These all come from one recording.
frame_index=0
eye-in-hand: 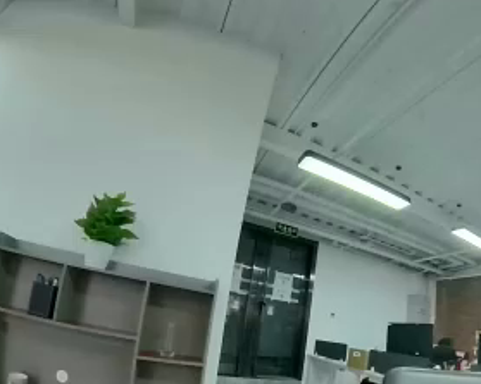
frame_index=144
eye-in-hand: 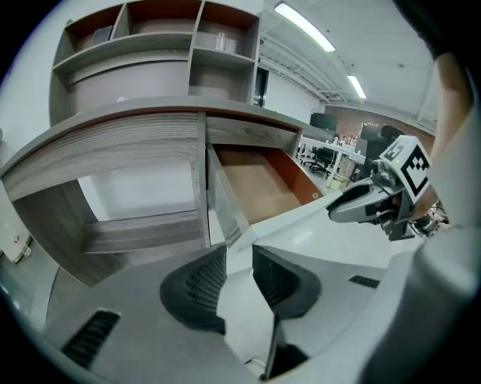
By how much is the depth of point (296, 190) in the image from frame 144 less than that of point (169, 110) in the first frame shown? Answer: 1.1 meters.
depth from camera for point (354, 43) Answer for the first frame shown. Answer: 1.6 meters.
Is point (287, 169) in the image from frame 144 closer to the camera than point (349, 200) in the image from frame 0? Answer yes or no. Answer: Yes.
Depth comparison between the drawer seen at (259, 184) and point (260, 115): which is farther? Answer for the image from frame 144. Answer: The drawer seen at (259, 184).
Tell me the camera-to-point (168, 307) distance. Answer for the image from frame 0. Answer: 1.0 meters.
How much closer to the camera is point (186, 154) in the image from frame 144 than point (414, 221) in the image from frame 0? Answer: 3.1 meters.
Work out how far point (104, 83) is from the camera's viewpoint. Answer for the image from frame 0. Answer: 1.3 meters.
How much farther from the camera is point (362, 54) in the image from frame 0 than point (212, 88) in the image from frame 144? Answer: 1.2 meters.
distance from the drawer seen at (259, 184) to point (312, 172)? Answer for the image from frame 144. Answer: 3.0 meters.
